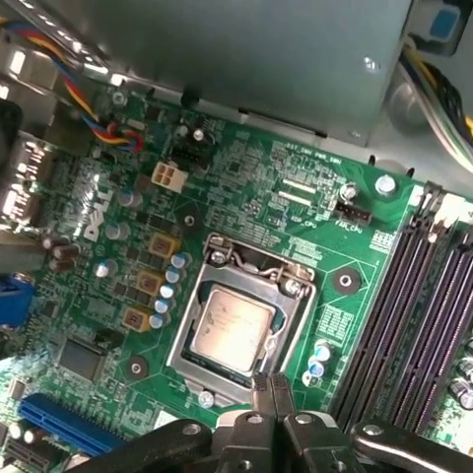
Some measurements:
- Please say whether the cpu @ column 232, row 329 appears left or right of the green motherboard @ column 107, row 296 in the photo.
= right
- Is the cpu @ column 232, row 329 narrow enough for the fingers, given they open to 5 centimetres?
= yes
